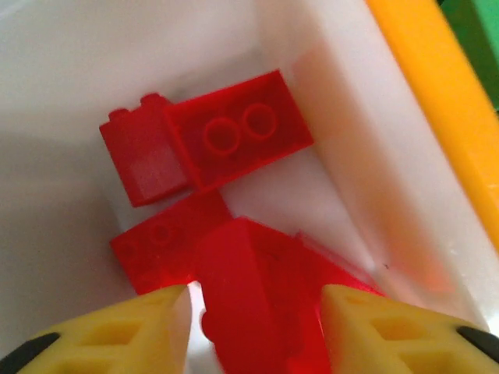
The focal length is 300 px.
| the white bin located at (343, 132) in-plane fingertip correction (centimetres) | right 2, up 5 |
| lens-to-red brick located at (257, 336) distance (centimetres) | 8 |
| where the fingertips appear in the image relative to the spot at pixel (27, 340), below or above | above |
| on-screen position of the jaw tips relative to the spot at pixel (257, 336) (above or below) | above |
